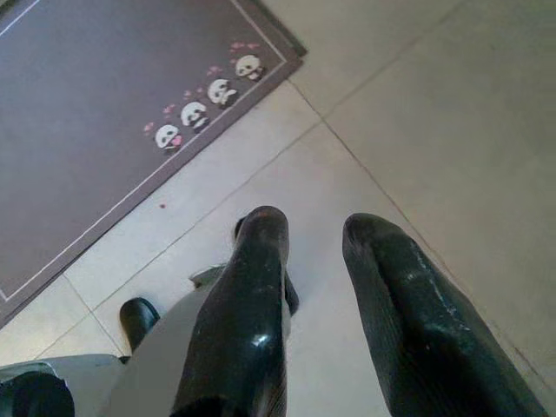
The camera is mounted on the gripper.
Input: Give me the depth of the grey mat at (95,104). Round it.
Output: I'd say 65 cm.
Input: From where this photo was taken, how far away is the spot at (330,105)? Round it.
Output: Maybe 63 cm.
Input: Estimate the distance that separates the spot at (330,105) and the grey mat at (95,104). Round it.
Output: Somewhere around 44 cm.
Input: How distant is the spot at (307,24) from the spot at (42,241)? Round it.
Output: I get 64 cm.
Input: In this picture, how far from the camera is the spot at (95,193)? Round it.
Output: It's roughly 65 cm from the lens.
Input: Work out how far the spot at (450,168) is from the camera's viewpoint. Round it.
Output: Looks like 61 cm.
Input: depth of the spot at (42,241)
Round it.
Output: Its depth is about 66 cm.
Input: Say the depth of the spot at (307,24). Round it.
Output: The depth is 63 cm.
